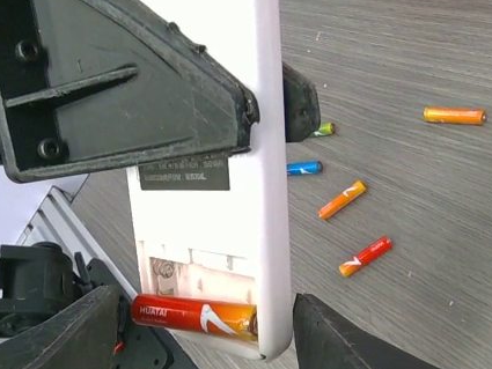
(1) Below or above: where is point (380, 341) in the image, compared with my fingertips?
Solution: below
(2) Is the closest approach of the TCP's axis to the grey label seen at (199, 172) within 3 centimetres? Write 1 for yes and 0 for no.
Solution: 0
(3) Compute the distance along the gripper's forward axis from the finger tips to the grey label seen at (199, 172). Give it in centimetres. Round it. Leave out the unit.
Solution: 1
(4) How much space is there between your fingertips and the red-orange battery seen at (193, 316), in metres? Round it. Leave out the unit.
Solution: 0.02
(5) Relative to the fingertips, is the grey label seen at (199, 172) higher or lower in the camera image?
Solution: higher
